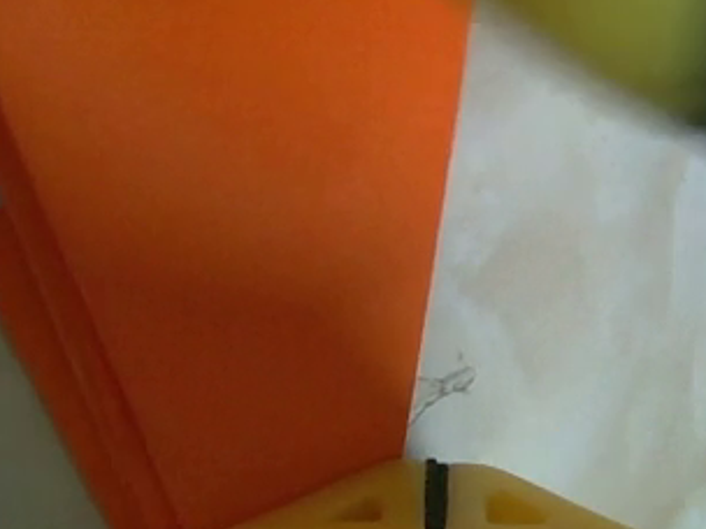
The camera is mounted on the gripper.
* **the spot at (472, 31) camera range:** 8.8 centimetres
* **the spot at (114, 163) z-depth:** 6.3 centimetres
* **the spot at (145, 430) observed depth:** 7.1 centimetres
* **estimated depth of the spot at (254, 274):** 7.3 centimetres
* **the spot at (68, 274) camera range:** 6.5 centimetres
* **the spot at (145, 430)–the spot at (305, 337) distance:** 1.5 centimetres
